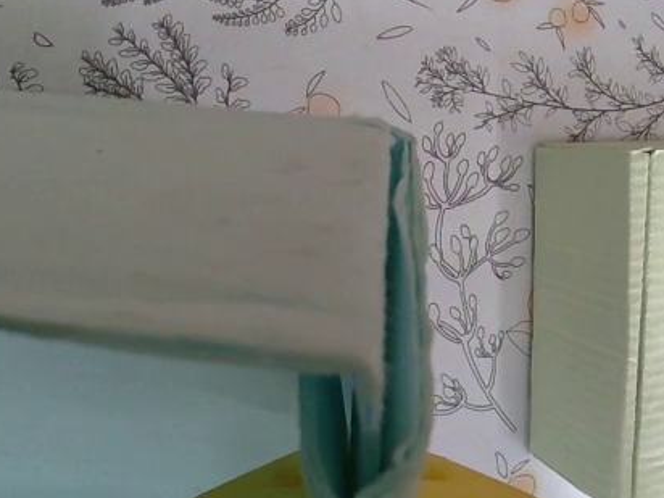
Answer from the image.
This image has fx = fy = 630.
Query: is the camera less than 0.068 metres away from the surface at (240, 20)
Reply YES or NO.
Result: NO.
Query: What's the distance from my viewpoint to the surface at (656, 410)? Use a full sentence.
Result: The distance from the camera to the surface at (656, 410) is 0.17 metres.
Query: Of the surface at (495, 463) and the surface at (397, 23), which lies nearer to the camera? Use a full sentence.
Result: Looking at the surface at (495, 463) and the surface at (397, 23), what sits nearer the lens is the surface at (397, 23).
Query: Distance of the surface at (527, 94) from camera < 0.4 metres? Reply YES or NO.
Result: YES.
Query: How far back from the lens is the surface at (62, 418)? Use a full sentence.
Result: From the look of it, the surface at (62, 418) is 0.14 metres from the camera.
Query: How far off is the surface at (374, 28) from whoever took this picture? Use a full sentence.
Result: The surface at (374, 28) is at a depth of 0.17 metres.
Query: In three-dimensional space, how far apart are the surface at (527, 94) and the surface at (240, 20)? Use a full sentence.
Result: The estimated distance from the surface at (240, 20) to the surface at (527, 94) is 0.09 metres.
